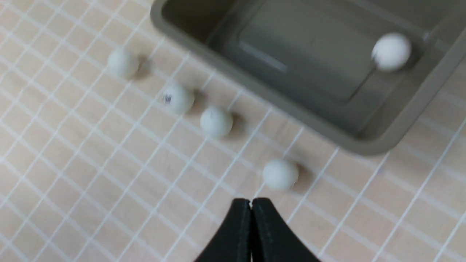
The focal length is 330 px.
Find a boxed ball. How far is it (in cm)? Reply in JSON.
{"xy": [391, 51], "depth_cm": 36.6}
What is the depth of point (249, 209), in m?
0.103
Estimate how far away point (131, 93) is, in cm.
46.2
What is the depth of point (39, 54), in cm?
51.2
